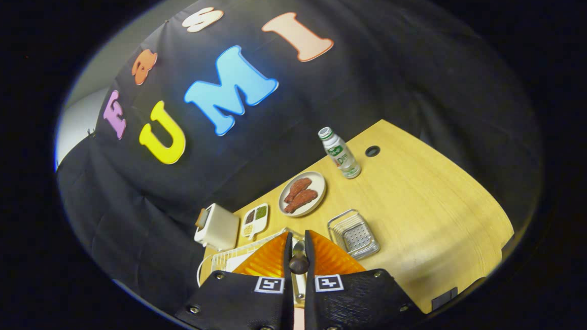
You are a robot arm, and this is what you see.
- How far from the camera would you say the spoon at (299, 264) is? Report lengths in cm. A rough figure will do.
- Its depth is about 8 cm.
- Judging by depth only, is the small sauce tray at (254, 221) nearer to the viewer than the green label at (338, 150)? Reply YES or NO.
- NO
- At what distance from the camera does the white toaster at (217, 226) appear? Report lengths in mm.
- Close to 612 mm.
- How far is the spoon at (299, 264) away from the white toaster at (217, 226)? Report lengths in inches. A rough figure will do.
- 26 in or so.
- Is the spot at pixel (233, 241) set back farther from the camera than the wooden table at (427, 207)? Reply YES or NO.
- YES
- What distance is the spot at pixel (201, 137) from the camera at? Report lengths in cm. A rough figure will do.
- About 66 cm from the camera.
